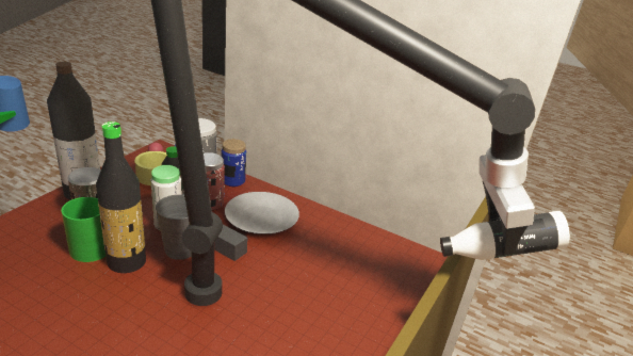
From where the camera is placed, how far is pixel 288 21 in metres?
1.55

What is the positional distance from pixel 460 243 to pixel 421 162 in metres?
0.72

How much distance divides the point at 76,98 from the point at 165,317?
0.51m

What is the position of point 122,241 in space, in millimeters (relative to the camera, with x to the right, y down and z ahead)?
(-368, 120, 1011)

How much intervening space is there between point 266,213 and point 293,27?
0.58 meters

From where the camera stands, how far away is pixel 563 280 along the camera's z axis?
2224 mm

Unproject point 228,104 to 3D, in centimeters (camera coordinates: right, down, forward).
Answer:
(-28.9, -23.9, 178.9)

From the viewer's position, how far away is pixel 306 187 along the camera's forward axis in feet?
5.78

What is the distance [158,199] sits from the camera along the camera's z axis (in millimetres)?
1131

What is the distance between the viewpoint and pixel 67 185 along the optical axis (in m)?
1.23

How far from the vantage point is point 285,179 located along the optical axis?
5.889 feet

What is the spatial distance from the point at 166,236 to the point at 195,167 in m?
0.26

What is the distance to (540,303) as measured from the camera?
2.09m

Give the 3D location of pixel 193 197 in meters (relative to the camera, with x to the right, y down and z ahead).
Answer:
(-0.204, 0.033, 0.890)

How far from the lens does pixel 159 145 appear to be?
1439 millimetres

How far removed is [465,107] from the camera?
1395 mm
